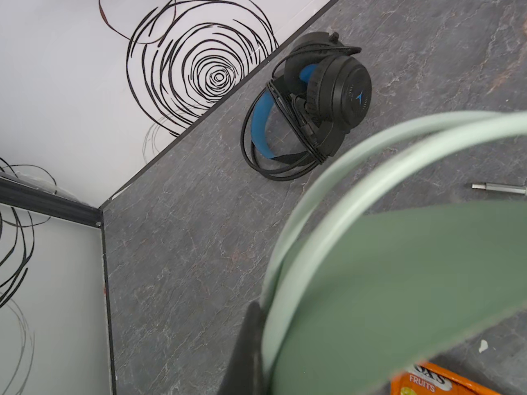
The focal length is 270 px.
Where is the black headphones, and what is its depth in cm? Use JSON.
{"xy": [321, 92], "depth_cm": 35.6}
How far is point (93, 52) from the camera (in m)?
0.477
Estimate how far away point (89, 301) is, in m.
0.543
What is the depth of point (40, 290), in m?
0.489
